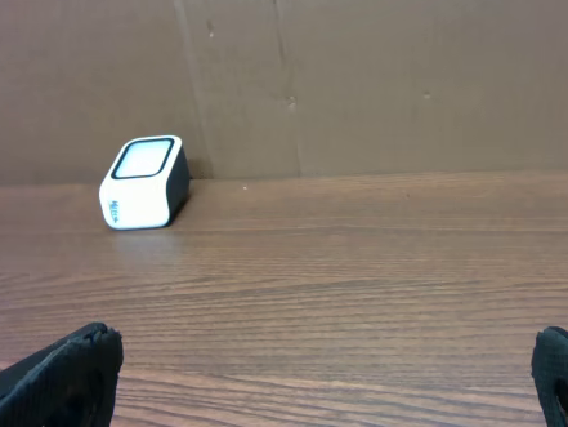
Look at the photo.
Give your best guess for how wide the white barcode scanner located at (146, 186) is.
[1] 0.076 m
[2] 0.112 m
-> 2
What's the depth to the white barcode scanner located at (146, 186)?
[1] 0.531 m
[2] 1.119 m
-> 1
